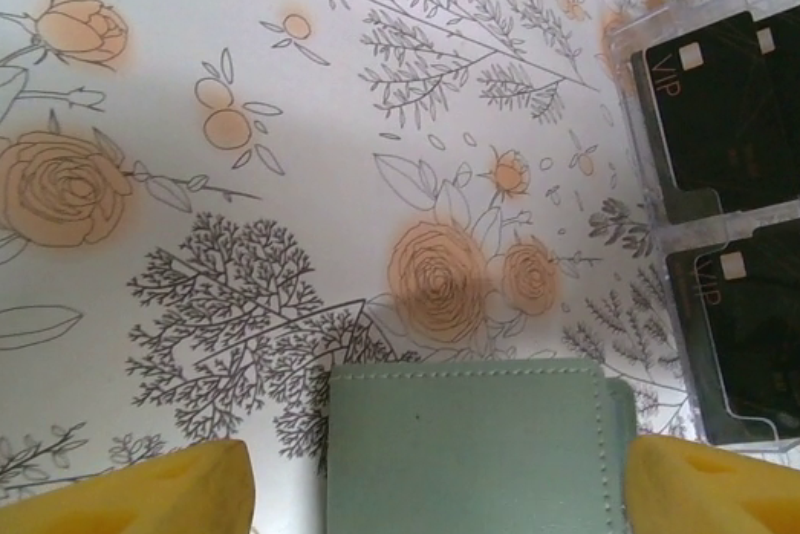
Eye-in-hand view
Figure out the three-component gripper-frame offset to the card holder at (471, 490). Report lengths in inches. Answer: Travel 0.3 inches to the right, 1.6 inches down and 1.2 inches forward.
